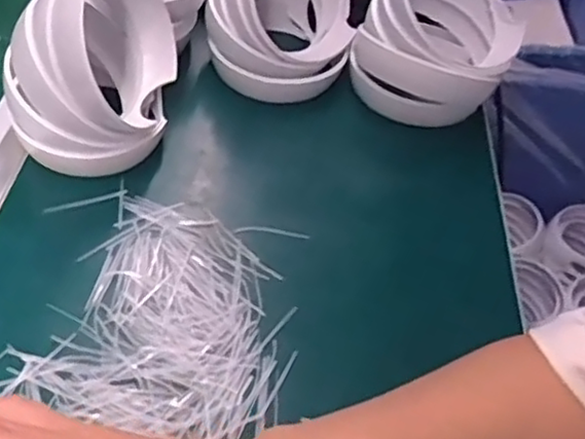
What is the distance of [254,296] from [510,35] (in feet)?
1.032

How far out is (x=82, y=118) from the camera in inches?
16.73

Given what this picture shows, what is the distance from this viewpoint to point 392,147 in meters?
0.558

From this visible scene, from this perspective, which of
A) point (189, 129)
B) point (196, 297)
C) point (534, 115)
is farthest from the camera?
point (534, 115)

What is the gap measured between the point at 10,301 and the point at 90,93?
0.137 metres

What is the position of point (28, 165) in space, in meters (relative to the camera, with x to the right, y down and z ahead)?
(-0.190, -0.039, 0.471)

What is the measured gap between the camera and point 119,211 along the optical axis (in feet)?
1.500

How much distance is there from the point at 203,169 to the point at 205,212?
0.044 metres

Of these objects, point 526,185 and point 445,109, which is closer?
point 445,109

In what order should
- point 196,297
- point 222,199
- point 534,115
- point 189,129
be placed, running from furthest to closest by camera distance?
point 534,115 > point 189,129 > point 222,199 > point 196,297

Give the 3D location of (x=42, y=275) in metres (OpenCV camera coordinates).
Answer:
(-0.157, 0.036, 0.418)

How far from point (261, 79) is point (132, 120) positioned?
0.369 ft

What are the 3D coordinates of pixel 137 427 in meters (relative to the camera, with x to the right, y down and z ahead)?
(-0.082, 0.110, 0.360)

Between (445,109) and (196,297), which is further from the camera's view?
(445,109)

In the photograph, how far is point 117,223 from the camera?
0.449 m

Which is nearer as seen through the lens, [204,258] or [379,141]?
[204,258]

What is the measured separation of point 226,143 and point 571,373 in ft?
0.973

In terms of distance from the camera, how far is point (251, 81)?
1.776 ft

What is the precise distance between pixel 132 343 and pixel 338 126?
254 mm

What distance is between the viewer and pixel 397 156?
1.813ft

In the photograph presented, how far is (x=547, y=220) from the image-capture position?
1099 mm

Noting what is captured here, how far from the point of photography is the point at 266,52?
20.94 inches

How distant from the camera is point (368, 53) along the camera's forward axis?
0.541 m
